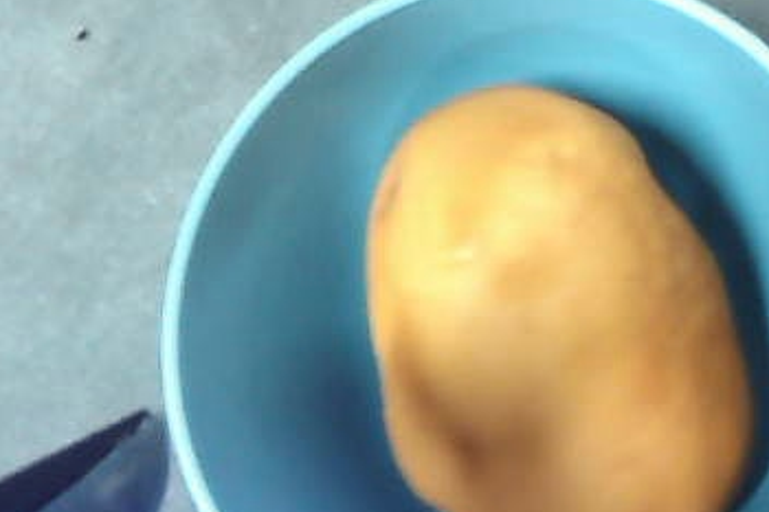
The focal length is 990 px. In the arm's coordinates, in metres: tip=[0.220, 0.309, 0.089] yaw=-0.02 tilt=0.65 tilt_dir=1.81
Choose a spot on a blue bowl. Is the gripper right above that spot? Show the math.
Blue bowl: pixel (310, 510)
Where the gripper would land: (591, 458)
Gap right in the image ≈ -0.046 m
Gap up in the image ≈ -0.011 m
Image right, in the arm's axes = (cos(yaw), sin(yaw)) = (cos(-0.02), sin(-0.02)) = (1.000, -0.020)
Image up, in the arm's axes = (-sin(yaw), cos(yaw)) = (0.020, 1.000)
Move = gap right · image right + gap up · image up = -0.046 · (1.000, -0.020) + (-0.011) · (0.020, 1.000) = (-0.046, -0.010) m
New position = tip + move = (0.220, 0.309) + (-0.046, -0.010) = (0.174, 0.299) m
Length of the move = √((-0.046)² + (-0.010)²) = 0.047 m
Lined up (within 0.02 m)? 0.047 ≥ 0.02, so no
